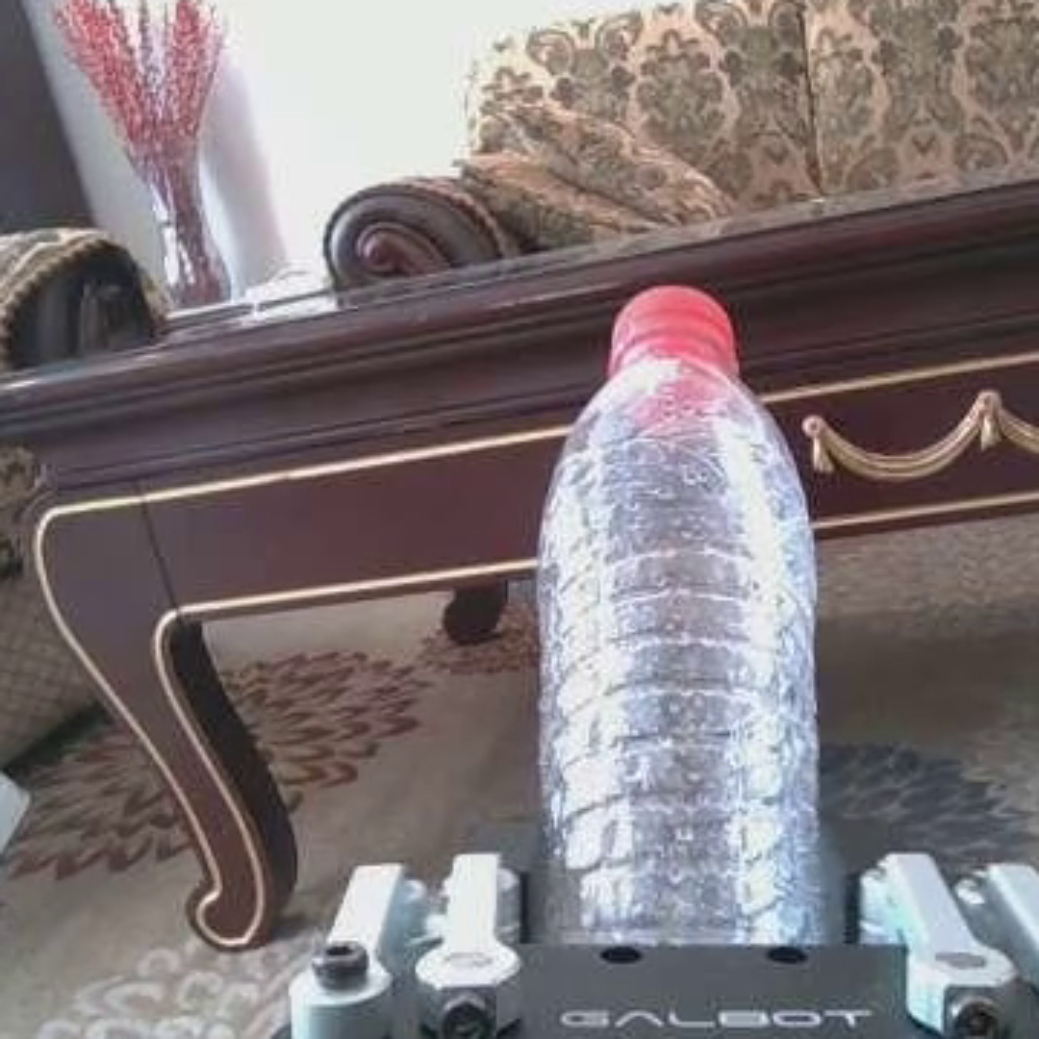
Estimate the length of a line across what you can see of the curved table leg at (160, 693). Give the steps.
Physical size ≈ 40.3 cm
Endpoints: (77, 507), (269, 936)
Size in pixels = √((269 − 77)² + (936 − 507)²) = 470 px
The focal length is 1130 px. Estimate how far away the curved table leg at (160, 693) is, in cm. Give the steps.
Depth = focal length × physical size / size in pixels = 1130 × 40.3 / 470 = 96.9 cm
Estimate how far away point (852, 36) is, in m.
2.315
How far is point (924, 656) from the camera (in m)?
1.300
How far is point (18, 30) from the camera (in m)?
2.822
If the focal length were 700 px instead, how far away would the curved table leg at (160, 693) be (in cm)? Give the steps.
Depth = focal length × physical size / size in pixels = 700 × 40.3 / 470 = 60.0 cm
